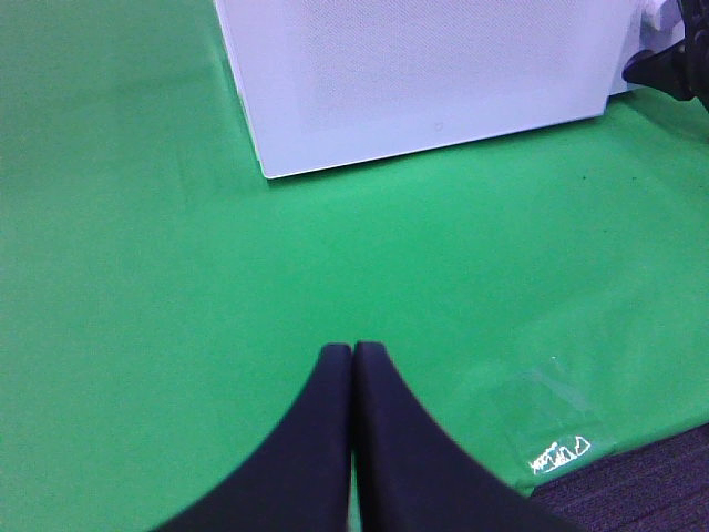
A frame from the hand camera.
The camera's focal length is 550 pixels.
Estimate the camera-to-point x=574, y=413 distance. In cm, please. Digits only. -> 35.8
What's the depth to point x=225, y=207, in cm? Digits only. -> 51.2
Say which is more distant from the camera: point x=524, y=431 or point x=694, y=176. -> point x=694, y=176
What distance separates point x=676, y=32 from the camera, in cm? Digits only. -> 51.9
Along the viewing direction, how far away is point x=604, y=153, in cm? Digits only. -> 52.1
